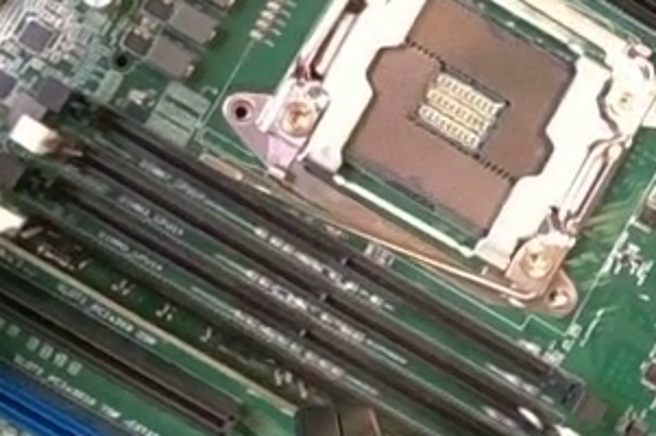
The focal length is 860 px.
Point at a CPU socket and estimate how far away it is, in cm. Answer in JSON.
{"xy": [456, 112], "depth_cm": 22.2}
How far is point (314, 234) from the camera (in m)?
0.215
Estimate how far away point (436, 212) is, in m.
0.219
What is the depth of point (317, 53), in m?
0.218
